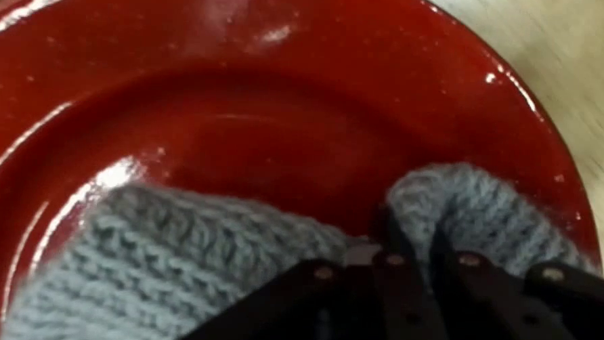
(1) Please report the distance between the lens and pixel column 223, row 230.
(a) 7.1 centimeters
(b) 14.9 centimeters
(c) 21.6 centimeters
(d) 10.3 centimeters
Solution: b
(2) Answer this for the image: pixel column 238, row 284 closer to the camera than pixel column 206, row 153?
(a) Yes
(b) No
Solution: a
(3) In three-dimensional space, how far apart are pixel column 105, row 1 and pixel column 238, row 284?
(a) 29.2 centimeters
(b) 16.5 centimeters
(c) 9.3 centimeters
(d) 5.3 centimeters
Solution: c
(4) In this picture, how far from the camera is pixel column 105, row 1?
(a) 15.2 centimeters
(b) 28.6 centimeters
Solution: a
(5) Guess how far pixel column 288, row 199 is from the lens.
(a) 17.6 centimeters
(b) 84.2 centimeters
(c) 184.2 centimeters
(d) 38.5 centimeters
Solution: a
